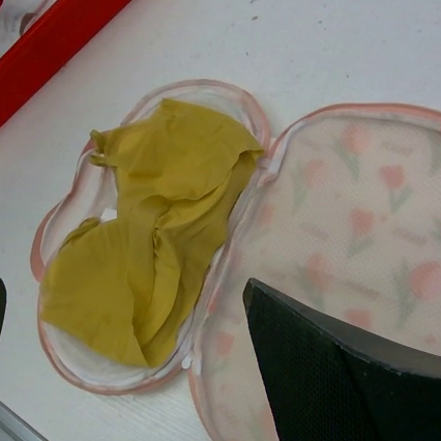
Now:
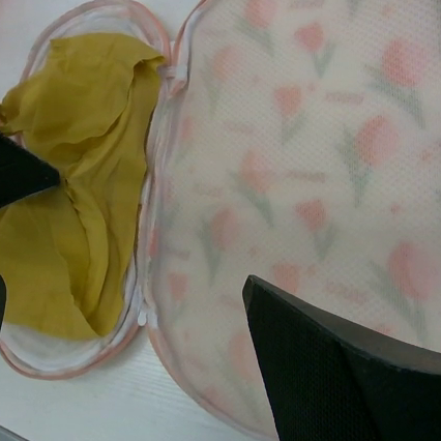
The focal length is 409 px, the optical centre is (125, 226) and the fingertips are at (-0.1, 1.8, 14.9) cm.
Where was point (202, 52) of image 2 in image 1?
[297, 156]
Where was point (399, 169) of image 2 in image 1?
out of view
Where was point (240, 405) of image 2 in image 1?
out of view
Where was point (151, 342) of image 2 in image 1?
[190, 385]
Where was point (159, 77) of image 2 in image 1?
[255, 165]
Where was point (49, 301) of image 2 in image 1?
[103, 323]
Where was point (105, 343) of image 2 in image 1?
[148, 374]
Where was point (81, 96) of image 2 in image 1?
[178, 156]
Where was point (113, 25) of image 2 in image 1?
[224, 106]
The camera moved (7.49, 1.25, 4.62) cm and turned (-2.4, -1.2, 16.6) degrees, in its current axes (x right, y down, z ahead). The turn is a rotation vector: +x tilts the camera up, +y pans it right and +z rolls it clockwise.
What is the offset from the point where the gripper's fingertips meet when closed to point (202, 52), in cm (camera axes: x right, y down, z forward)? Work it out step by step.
In image 1: (297, 156)
Lens distortion: small
With the camera's turn undone = (297, 156) rotated by (2.4, 1.2, -16.6) degrees = (279, 89)
Parallax in x = 279 − 202 = 77 px
Pixels from centre = 279 − 125 = 154 px
Depth = (focal length × move right − pixels from centre × move ahead) ÷ parallax = (409 × 7.49 − 154 × 4.62) ÷ 77 = (3063.41 − 711.48) ÷ 77 = 2351.93 ÷ 77 = 30.5 cm
Right of the camera = (x − centre x) × depth ÷ focal length = (202 − 125) × 30.5 ÷ 409 = 5.7 cm
Down from the camera = (y − centre y) × depth ÷ focal length = (52 − 226) × 30.5 ÷ 409 = -13.0 cm
From the fingertips = (right, down, depth) − fingertips = (5.7, -13.0, 30.5) − (-0.1, 1.8, 14.9) = (5.8, -14.8, 15.6) cm
Is that point where the fingertips would close? no
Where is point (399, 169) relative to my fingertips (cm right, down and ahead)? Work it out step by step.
In image 1: out of view, so can't triangulate
Depth by eye ≈ 22.5 cm
Right of the camera ≈ 15.3 cm
Down from the camera ≈ -3.2 cm
From the fingertips = (right, down, depth) − fingertips = (15.3, -3.2, 22.5) − (-0.1, 1.8, 14.9) = (15.4, -5.0, 7.6) cm
Is that point where the fingertips would close? no
